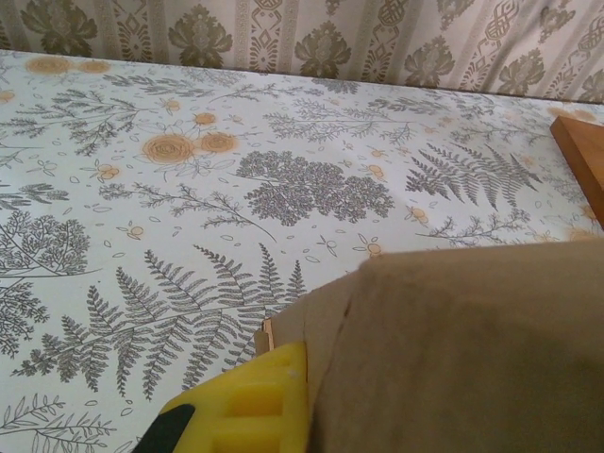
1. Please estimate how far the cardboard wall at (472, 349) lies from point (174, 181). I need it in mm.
268 millimetres
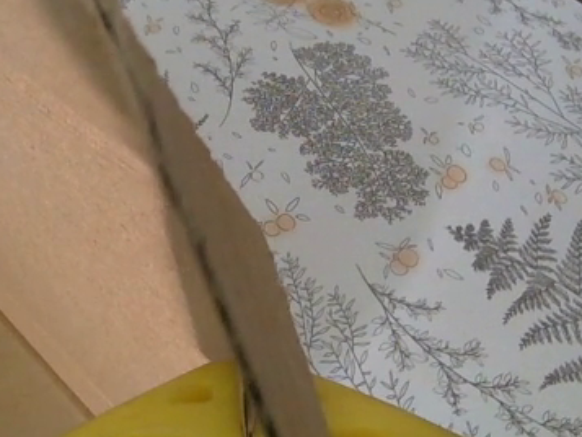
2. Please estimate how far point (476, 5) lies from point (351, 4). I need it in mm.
84 millimetres
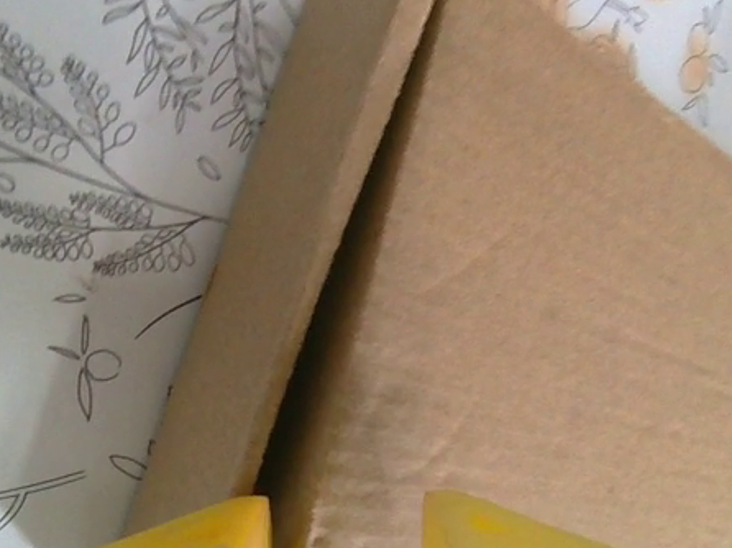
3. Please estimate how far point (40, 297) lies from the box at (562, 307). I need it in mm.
96 millimetres
